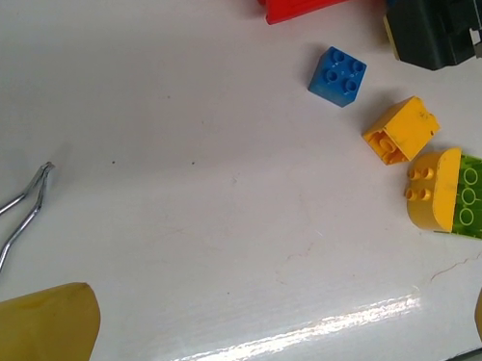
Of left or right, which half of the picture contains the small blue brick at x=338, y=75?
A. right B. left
A.
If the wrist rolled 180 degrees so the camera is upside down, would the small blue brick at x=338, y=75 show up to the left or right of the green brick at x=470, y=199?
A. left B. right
B.
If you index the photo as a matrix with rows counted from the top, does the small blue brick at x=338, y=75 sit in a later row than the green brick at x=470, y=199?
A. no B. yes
A.
